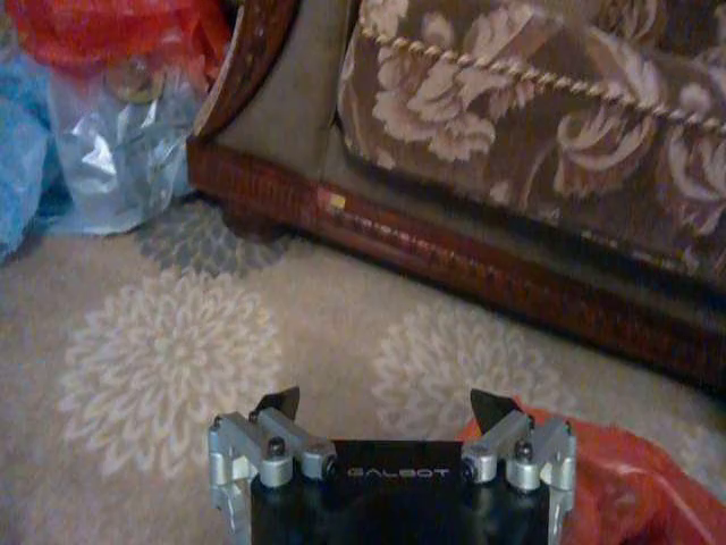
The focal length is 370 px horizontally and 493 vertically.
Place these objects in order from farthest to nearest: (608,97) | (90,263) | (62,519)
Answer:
1. (90,263)
2. (608,97)
3. (62,519)

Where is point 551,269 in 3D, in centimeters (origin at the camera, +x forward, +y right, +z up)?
(75.2, 37.3, 1.2)

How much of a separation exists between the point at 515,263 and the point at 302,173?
1.482 ft

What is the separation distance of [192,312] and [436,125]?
19.53 inches

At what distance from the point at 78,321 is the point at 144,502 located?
28.3cm

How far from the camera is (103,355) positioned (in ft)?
1.899

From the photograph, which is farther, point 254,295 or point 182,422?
point 254,295

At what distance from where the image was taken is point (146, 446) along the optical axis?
0.514 meters

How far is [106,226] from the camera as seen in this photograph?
71.5 cm

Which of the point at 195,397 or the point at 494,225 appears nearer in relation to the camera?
the point at 195,397

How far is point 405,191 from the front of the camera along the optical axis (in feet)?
2.362

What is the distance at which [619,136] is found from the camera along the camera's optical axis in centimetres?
55.3

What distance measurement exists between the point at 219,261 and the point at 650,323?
0.904 meters

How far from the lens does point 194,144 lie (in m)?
0.727

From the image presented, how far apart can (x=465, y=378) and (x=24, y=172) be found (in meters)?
0.846

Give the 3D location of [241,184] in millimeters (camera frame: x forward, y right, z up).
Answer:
(748, -261, 142)

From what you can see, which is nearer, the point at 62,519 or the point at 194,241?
the point at 62,519

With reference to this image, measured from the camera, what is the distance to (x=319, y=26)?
604 mm

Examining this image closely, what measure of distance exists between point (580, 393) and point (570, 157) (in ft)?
1.420

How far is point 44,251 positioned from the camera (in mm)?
673

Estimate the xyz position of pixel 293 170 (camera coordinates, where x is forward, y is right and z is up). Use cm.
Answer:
(73.0, -15.1, 15.9)

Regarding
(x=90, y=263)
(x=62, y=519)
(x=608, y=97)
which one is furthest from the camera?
(x=90, y=263)

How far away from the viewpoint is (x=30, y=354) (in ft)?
1.803
